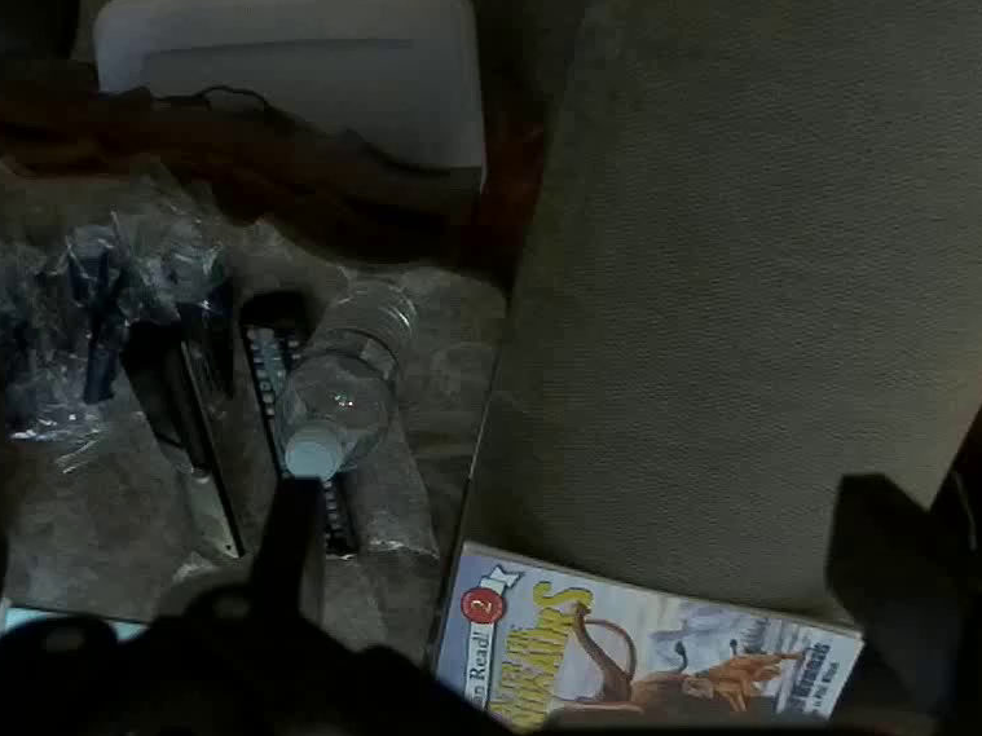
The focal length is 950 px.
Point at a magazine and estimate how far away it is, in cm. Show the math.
Position in the image: (562, 640)
Endpoints: (443, 624), (830, 711)
Span in the image = sqrt((830 - 443)^2 + (711 - 624)^2) = 397 px
Actual span ≈ 22.8 cm
Depth = focal length * actual span / span in the image = 950 * 22.8 / 397 = 54.6 cm
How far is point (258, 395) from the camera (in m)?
0.661
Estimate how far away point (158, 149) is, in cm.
72.4
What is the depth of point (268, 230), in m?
0.635
